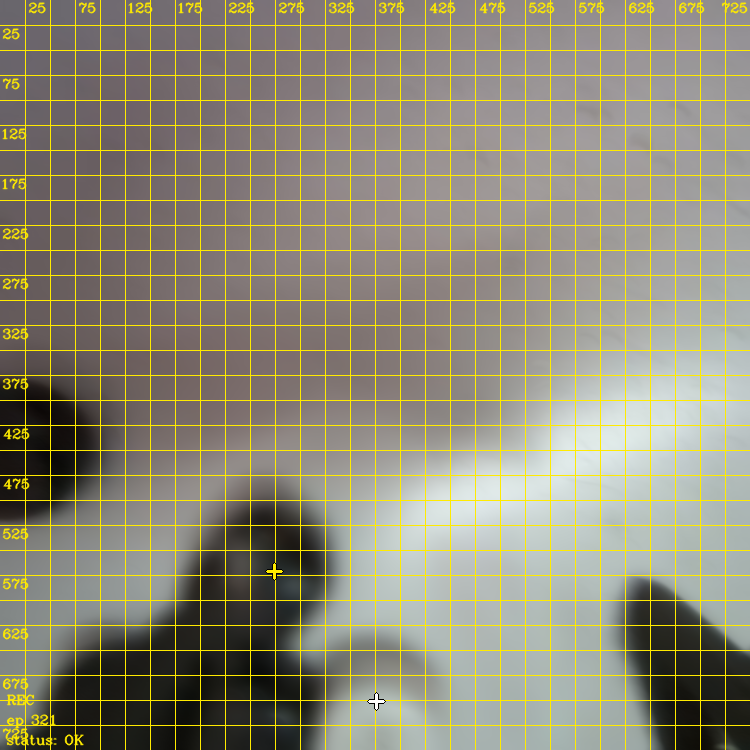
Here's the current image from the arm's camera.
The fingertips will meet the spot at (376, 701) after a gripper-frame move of 19 millimeters left, 85 millimeters down and 24 millimeters forward.
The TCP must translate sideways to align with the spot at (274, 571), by 54 millimeters left.
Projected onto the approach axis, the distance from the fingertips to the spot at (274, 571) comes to 39 millimeters.
